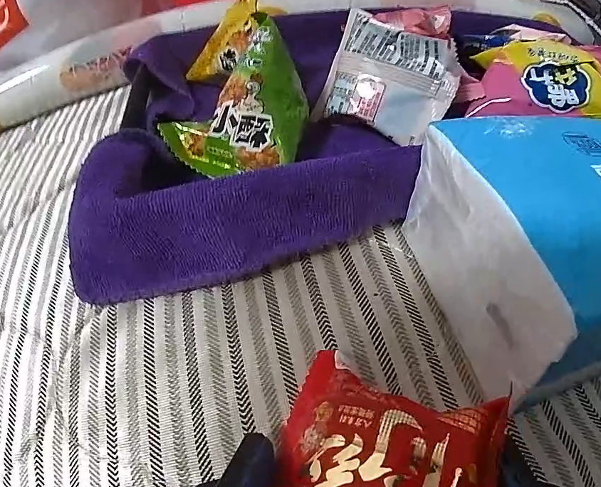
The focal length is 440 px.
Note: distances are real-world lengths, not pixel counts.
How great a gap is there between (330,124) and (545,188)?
14.4cm

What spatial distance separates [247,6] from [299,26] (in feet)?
0.28

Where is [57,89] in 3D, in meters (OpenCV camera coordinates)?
(-0.191, -0.127, 0.289)

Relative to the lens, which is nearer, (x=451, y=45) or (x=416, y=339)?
(x=416, y=339)

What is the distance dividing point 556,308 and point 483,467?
0.135ft

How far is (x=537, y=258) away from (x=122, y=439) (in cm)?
13.3

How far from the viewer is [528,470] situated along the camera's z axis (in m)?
0.08

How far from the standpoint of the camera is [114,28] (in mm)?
288

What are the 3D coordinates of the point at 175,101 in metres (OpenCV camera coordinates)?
(-0.077, -0.088, 0.249)

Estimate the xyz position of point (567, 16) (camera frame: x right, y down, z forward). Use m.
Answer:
(0.238, -0.238, 0.327)

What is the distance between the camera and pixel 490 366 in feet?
0.39

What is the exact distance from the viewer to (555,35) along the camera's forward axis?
26.6cm

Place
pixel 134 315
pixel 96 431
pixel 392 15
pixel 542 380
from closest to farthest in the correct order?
pixel 542 380 → pixel 96 431 → pixel 134 315 → pixel 392 15

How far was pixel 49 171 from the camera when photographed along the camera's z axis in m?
0.24

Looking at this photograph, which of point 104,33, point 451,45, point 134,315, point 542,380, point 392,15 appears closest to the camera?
point 542,380

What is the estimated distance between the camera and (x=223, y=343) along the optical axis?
0.15 meters

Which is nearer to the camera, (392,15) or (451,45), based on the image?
(451,45)

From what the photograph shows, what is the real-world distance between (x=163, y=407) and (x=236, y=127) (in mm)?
115

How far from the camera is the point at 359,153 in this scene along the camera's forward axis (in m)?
0.15

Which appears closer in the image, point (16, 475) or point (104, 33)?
point (16, 475)

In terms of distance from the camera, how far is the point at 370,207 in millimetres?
161

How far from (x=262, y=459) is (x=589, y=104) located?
8.85 inches

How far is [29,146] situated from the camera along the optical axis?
10.85 inches
